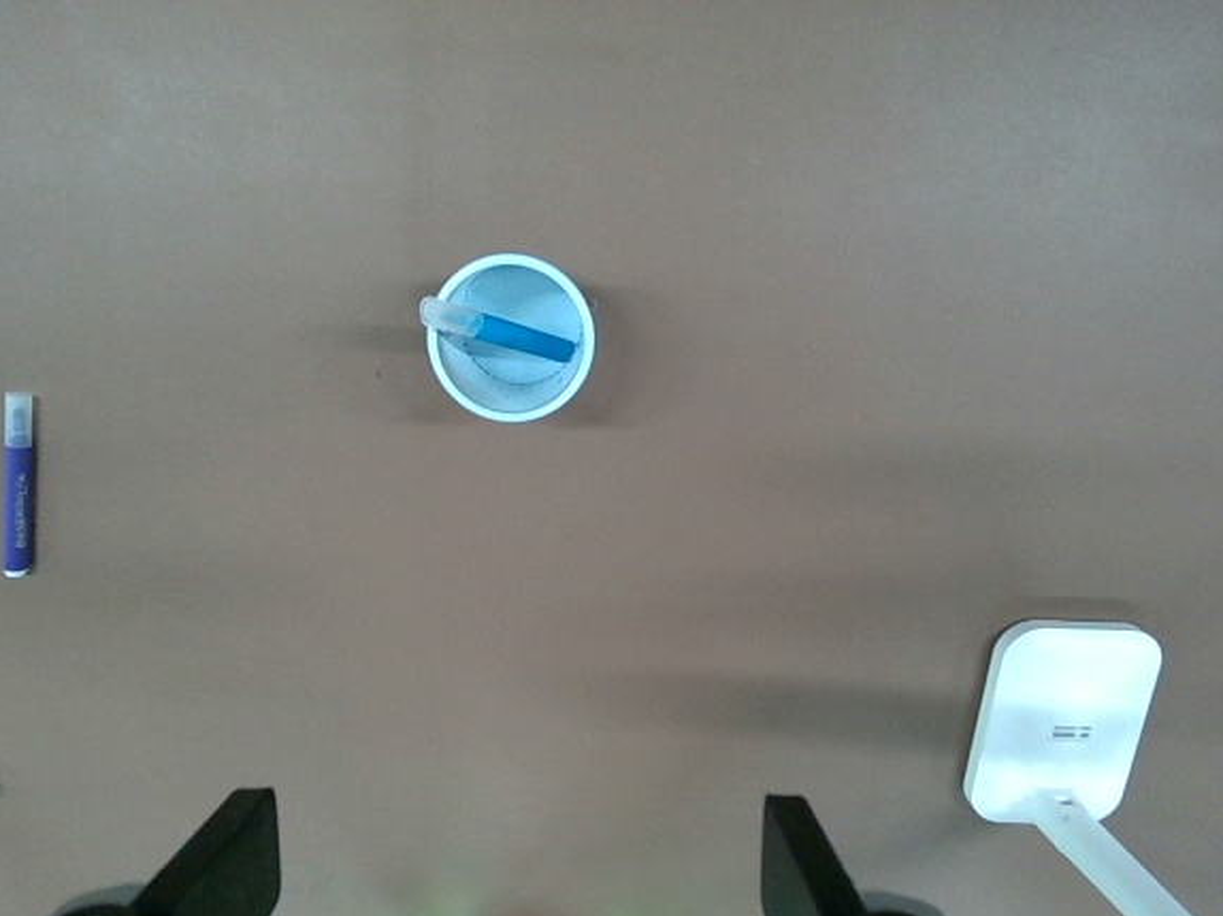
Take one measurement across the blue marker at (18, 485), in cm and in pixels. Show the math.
Physical size ≈ 13.0 cm
Endpoints: (18, 576), (20, 393)
Size in pixels = √((20 − 18)² + (576 − 393)²) = 183 px
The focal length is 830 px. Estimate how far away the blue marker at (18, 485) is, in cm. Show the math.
Depth = focal length × physical size / size in pixels = 830 × 13.0 / 183 = 59.0 cm
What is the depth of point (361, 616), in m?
0.599
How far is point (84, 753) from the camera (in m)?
0.635
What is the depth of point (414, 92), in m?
0.494
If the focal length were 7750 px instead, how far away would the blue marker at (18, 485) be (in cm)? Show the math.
Depth = focal length × physical size / size in pixels = 7750 × 13.0 / 183 = 550.5 cm
